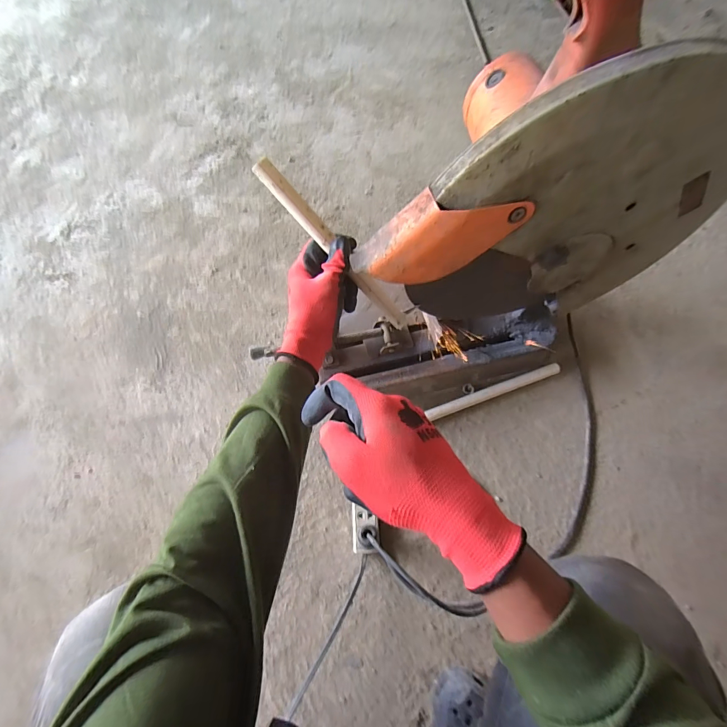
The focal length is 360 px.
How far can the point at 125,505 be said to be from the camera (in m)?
0.680

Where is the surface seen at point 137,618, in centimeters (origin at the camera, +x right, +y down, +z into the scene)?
(-14.0, 15.8, 22.4)

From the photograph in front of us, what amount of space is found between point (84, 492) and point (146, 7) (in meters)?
1.689

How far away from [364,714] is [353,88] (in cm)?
146.3

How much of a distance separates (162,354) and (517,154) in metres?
0.769

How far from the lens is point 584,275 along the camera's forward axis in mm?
425

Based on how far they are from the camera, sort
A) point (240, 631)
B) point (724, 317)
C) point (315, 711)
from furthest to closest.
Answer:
1. point (724, 317)
2. point (315, 711)
3. point (240, 631)

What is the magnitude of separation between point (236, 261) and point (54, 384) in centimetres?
47.5

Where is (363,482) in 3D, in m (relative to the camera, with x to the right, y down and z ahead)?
(0.000, 0.075, 0.228)

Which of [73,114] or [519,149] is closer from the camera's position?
[519,149]

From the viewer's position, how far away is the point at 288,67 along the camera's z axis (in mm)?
1151

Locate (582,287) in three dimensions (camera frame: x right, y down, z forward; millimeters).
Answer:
(277, -97, 460)

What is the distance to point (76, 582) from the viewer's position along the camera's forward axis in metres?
0.641

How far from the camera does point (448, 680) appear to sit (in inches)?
20.64

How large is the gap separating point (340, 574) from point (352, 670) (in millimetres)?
132

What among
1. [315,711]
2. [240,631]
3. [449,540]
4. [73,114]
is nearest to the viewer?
[449,540]

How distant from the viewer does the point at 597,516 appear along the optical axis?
622mm

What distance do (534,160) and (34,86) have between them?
1709 mm

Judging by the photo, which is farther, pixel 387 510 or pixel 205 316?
pixel 205 316

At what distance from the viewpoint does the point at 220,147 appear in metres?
1.029

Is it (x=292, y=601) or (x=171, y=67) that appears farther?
(x=171, y=67)

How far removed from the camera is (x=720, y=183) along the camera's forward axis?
13.66 inches

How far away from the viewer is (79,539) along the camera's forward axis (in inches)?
26.05
